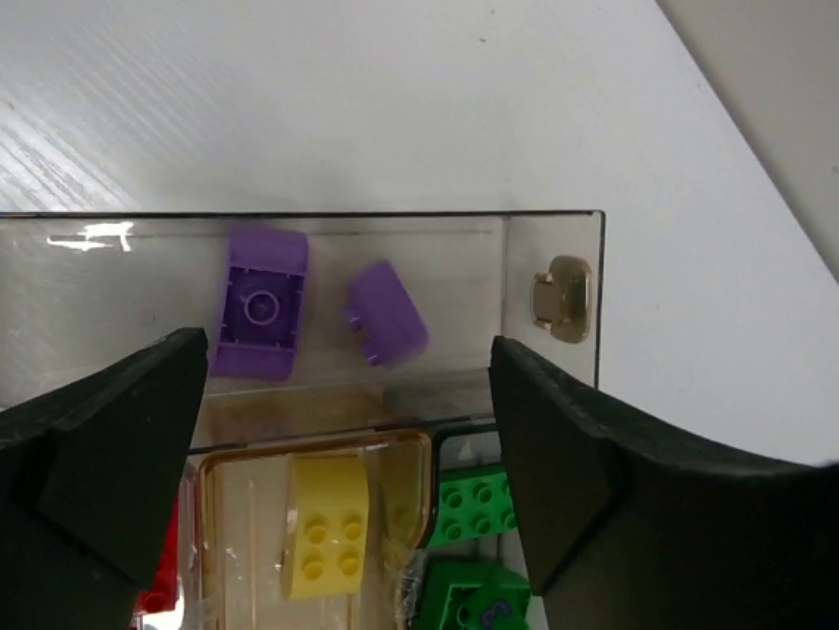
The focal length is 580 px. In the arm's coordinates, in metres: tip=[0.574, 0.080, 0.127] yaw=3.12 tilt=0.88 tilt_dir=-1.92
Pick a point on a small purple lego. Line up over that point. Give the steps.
Small purple lego: pixel (261, 312)
Going straight down, the gripper lands at: (280, 312)
Error right in the image: about -0.007 m
Error up in the image: about 0.000 m
Image right, in the arm's axes = (cos(yaw), sin(yaw)) = (cos(3.12), sin(3.12)) = (-1.000, 0.022)
Image up, in the arm's axes = (-sin(yaw), cos(yaw)) = (-0.022, -1.000)
Move = error right * image right + error up * image up = -0.007 * (-1.000, 0.022) + 0.000 * (-0.022, -1.000) = (0.007, 0.000) m
Target = tip + move = (0.574, 0.080) + (0.007, 0.000) = (0.581, 0.080) m
Distance to move = sqrt(0.007^2 + 0.000^2) = 0.007 m
Lined up to begin with (within 0.02 m)? 0.007 < 0.02, so yes
